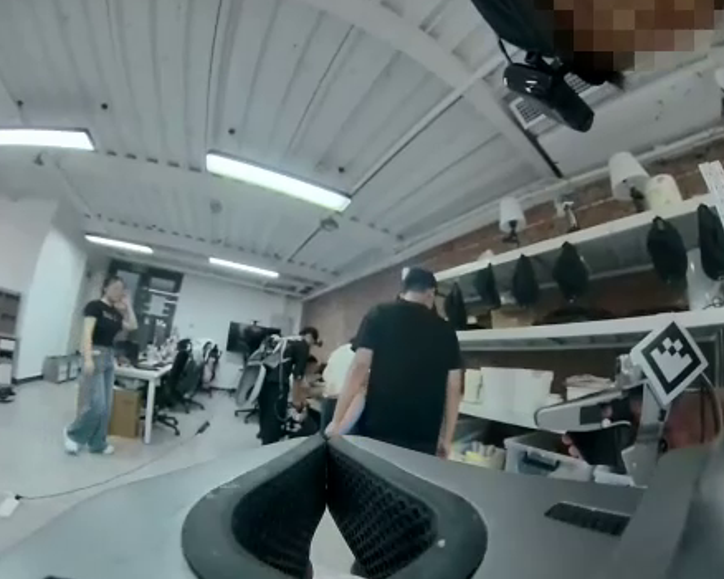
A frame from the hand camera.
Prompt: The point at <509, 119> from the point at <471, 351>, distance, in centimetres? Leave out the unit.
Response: 176

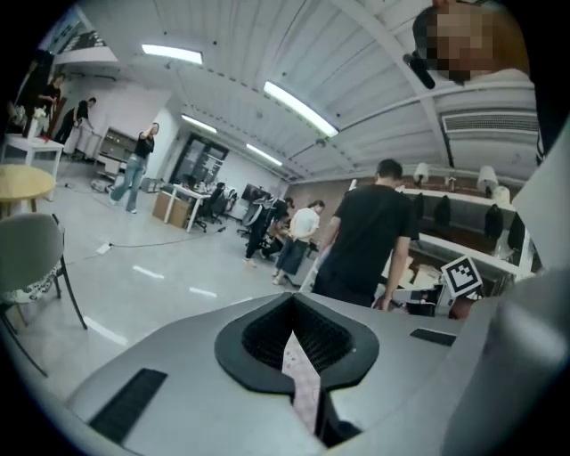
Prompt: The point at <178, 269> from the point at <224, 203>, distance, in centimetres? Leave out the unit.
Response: 182

